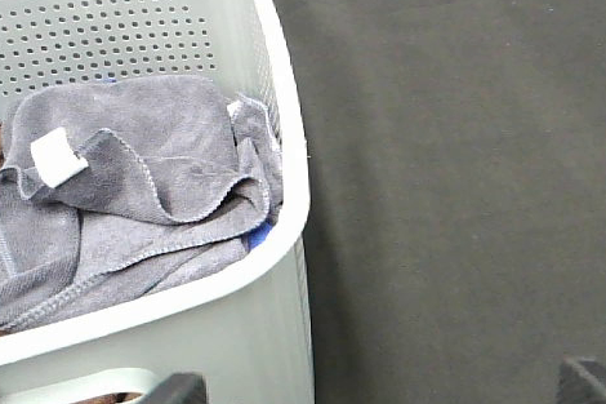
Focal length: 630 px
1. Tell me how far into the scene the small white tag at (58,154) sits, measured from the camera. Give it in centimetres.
37.0 cm
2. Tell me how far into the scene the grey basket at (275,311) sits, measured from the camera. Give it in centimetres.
25.2 cm
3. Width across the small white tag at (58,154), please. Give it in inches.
1.0 in
